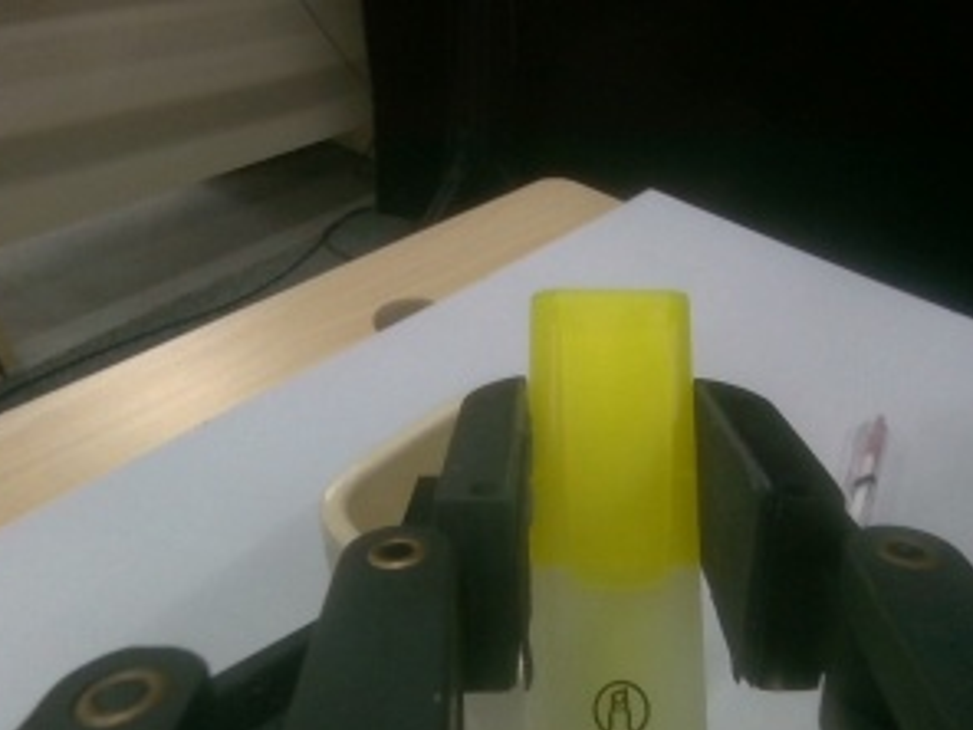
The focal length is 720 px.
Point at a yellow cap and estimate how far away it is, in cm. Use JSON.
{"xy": [613, 353], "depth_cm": 8.8}
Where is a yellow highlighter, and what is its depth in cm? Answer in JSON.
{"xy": [616, 698], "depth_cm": 8.2}
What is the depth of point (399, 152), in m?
1.600
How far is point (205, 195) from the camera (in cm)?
196.5
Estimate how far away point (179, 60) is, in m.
1.368
